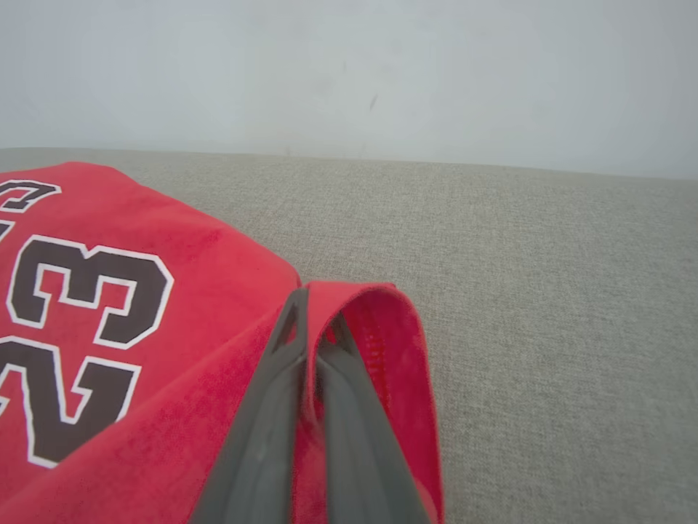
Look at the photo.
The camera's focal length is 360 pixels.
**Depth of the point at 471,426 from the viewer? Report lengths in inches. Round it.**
5 in.

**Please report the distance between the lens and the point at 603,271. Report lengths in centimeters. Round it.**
20 cm.

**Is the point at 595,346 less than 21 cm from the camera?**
Yes.

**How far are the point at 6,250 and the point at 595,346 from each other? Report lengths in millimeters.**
290 mm.

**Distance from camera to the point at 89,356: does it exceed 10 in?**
No.

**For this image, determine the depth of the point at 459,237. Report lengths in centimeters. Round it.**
22 cm.

